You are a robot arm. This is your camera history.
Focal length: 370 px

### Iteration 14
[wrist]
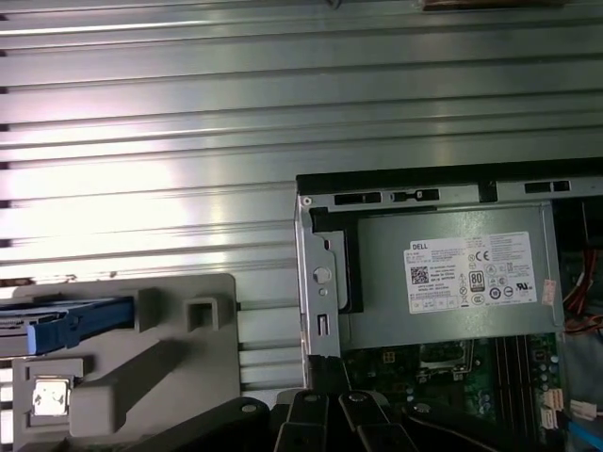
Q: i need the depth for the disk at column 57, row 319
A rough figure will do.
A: 227 millimetres.
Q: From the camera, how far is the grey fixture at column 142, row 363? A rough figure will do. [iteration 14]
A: 290 millimetres.

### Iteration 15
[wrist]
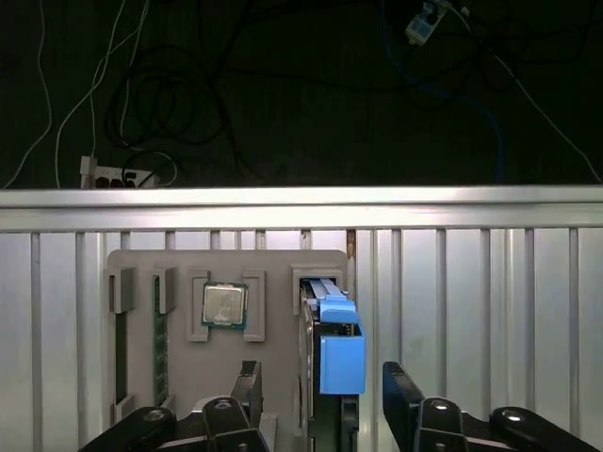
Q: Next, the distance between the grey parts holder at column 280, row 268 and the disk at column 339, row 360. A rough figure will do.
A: 158 millimetres.
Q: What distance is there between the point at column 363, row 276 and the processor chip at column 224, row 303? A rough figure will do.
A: 121 millimetres.
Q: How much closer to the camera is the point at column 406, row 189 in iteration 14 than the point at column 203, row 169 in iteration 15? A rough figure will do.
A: 940 millimetres.
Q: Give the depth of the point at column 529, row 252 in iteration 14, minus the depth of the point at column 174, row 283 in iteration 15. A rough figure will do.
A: -94 millimetres.

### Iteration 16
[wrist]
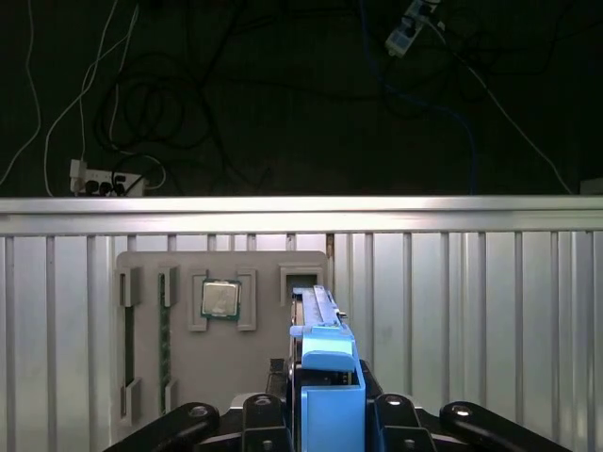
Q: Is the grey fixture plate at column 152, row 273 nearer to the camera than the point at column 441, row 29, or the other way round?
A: The grey fixture plate at column 152, row 273.
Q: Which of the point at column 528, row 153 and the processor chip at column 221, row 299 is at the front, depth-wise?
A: The processor chip at column 221, row 299.
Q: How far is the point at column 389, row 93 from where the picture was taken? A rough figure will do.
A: 1221 millimetres.

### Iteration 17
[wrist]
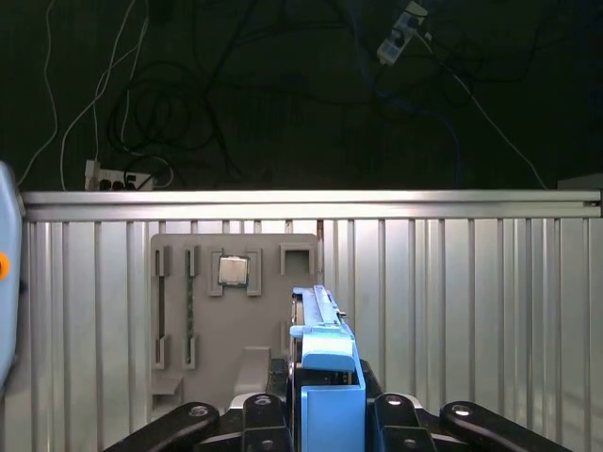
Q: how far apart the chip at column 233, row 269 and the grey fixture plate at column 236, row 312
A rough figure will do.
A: 55 millimetres.
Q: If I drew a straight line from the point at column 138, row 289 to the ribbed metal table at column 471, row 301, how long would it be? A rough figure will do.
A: 426 millimetres.
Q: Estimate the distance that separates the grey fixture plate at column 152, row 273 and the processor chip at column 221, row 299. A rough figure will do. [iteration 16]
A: 73 millimetres.
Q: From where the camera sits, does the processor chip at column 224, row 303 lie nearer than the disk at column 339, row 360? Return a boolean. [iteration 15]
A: False

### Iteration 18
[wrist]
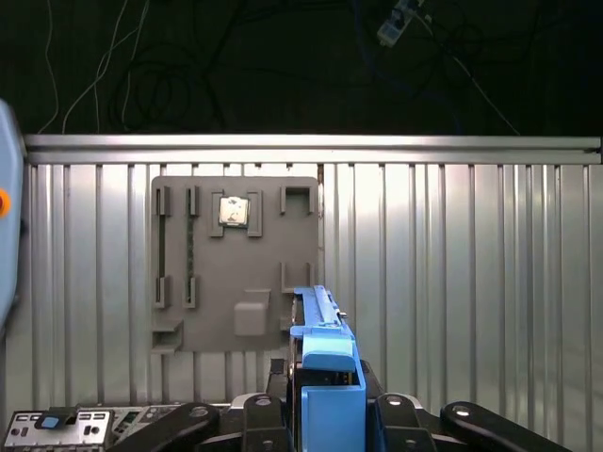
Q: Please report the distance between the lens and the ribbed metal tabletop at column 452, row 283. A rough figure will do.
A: 481 millimetres.
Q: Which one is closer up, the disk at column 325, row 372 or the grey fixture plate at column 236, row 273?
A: The disk.
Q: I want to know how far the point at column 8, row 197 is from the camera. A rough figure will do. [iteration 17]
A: 420 millimetres.
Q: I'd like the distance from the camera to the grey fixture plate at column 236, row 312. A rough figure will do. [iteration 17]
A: 459 millimetres.
